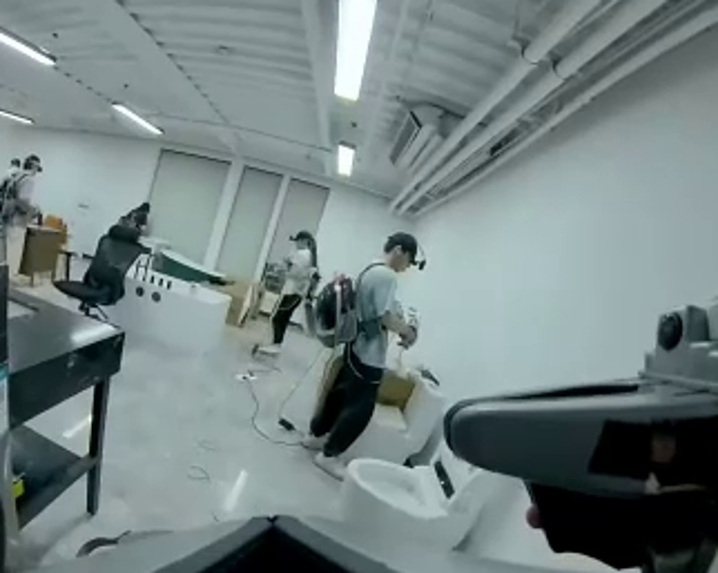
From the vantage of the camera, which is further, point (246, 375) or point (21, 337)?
point (246, 375)

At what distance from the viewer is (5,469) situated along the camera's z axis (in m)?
0.264

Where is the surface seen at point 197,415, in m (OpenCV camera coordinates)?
(-1.114, 0.894, 2.041)

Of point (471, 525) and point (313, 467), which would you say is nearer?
point (471, 525)

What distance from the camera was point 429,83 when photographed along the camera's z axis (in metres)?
2.775

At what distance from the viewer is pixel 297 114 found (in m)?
3.948

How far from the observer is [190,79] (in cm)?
336.1

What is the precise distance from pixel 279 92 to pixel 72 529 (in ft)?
13.411

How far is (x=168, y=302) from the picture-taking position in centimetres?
299.6

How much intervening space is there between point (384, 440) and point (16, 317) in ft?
7.080

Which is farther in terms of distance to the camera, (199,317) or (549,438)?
(199,317)

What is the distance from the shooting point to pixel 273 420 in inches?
96.14

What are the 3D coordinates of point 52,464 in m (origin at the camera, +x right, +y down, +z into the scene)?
(-0.999, 0.565, 0.710)

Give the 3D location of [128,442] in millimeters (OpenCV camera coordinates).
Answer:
(-1276, 855, 1453)

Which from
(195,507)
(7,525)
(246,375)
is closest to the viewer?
(7,525)

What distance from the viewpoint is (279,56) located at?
277.6 cm

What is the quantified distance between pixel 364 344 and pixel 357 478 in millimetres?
870

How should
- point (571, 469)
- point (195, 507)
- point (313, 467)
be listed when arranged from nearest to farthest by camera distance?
point (571, 469), point (195, 507), point (313, 467)

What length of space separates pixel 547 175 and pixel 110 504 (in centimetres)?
317.7

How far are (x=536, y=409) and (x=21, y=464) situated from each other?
4.390 feet

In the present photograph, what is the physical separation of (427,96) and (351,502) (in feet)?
10.525

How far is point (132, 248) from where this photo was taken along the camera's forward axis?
2897mm

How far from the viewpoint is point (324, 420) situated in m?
2.330
